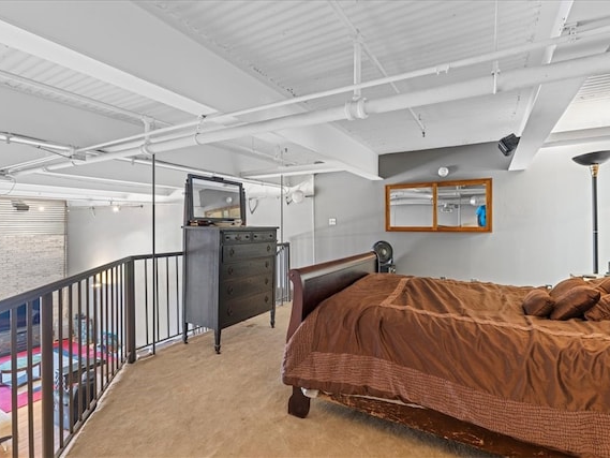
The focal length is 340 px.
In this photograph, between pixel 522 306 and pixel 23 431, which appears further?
pixel 23 431

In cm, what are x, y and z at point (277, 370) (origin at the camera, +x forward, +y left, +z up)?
(286, 24, -120)

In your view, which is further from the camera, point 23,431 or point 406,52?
point 23,431

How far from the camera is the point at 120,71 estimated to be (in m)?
1.76

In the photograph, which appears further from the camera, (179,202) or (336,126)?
(179,202)

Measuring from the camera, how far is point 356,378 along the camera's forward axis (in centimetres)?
189

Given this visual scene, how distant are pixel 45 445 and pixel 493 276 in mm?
4981

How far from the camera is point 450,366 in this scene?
168 cm

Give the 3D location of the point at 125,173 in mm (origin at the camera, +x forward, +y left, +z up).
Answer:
(5221, 2754, 860)

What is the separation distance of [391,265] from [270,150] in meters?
2.58

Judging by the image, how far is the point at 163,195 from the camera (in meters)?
7.29

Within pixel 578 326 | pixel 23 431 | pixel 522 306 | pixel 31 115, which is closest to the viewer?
pixel 578 326

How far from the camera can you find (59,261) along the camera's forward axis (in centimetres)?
920

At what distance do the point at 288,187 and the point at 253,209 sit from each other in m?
0.98

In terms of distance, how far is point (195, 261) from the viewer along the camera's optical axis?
11.2ft

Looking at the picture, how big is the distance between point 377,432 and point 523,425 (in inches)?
31.5

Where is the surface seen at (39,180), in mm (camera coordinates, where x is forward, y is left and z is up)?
(5556, 4338, 789)

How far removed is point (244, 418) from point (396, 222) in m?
3.93

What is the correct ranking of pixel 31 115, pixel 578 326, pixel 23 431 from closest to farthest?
pixel 578 326, pixel 31 115, pixel 23 431

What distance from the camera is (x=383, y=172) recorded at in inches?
213

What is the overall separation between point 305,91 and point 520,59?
1.57 meters

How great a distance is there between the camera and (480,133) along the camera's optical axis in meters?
4.19

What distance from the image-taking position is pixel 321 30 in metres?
1.98
